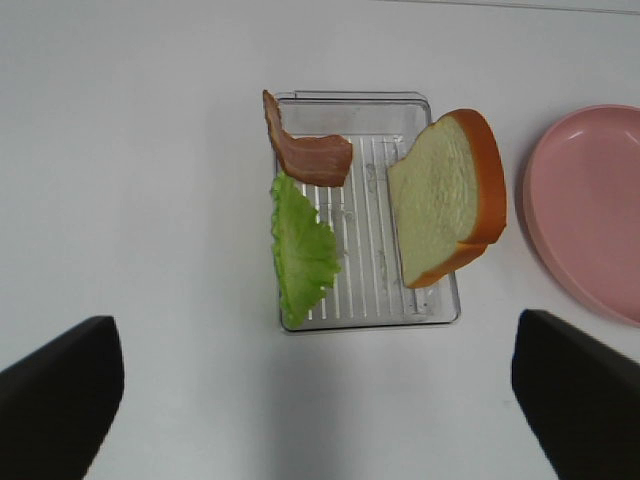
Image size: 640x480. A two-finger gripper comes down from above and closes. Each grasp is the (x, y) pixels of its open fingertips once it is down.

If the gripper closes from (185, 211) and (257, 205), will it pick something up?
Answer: No

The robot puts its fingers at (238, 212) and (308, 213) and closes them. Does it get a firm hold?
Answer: Yes

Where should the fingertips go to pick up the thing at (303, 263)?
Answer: [[253, 196], [351, 238]]

